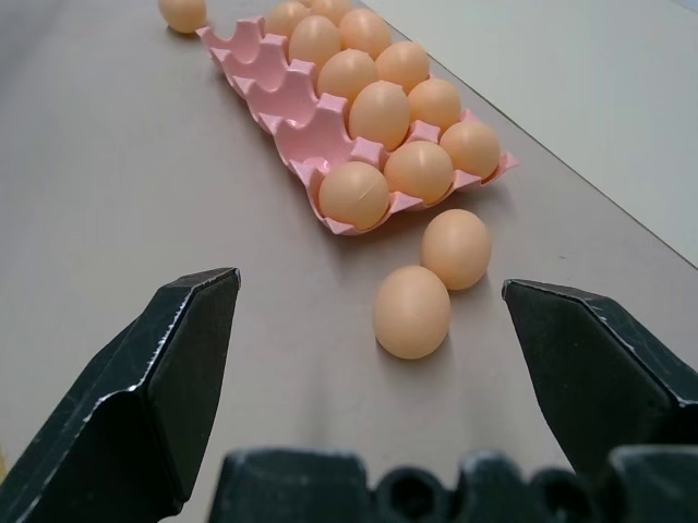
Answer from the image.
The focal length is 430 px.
<question>What's the depth of the spot at pixel [672, 392] in this frame? No need to be exact.</question>
<answer>Approximately 6 cm.</answer>
<question>what depth is the spot at pixel [311, 108] at
No need to be exact.</question>
<answer>30 cm.</answer>
<question>Tell me the distance between the spot at pixel [606, 208] and the spot at pixel [358, 125]. No need to be exact.</question>
<answer>They're about 18 cm apart.</answer>
<question>Determine whether the spot at pixel [247, 44] or the spot at pixel [606, 208] is closer to the camera.</question>
<answer>The spot at pixel [606, 208] is closer.</answer>
